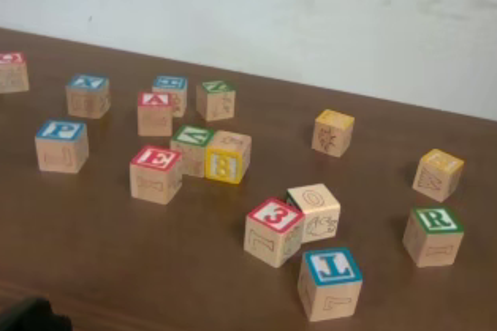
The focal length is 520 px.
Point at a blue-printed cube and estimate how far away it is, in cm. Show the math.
Location: (59, 141)
Edge pixels: (61, 121), (61, 171)
Apparent size = 171 - 121 = 50 px
True size ≈ 4.1 cm
Depth = focal length * true size / apparent size = 520 * 4.1 / 50 = 42.6 cm
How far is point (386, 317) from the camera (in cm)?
32.8
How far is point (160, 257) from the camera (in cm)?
34.5
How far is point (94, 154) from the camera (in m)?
0.439
